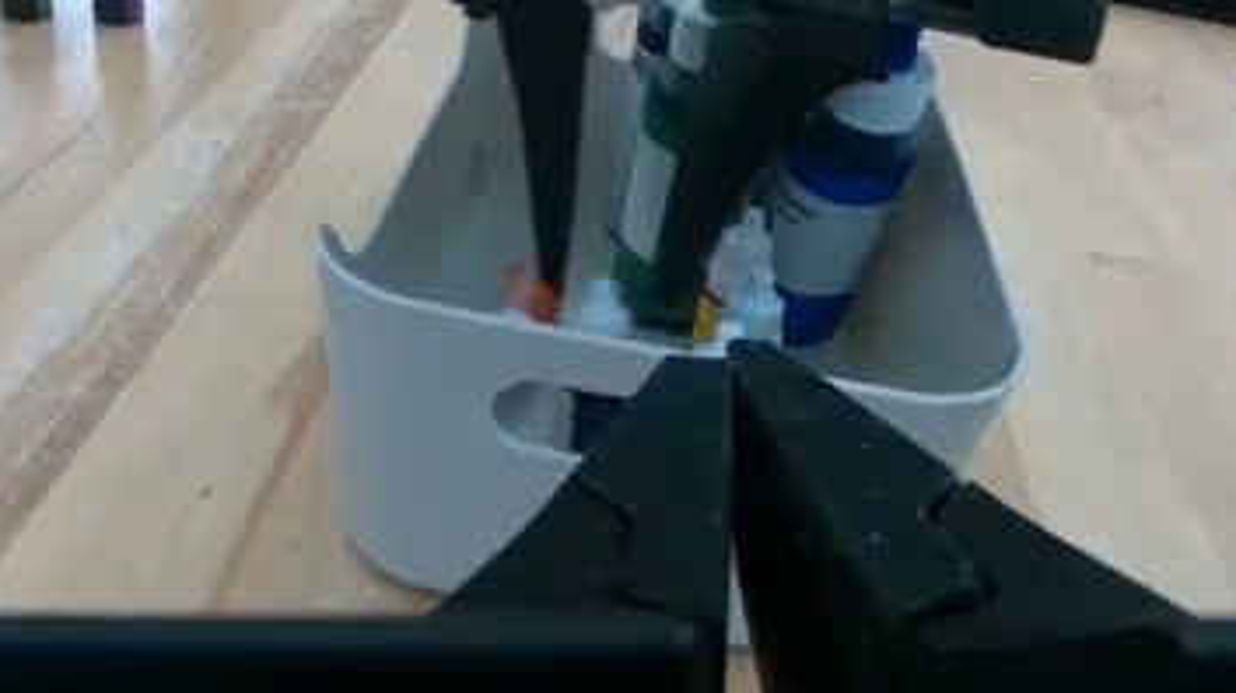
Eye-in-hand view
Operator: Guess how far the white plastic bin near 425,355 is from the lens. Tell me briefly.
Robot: From the viewpoint of this photo, the white plastic bin near 425,355 is 203 mm away.
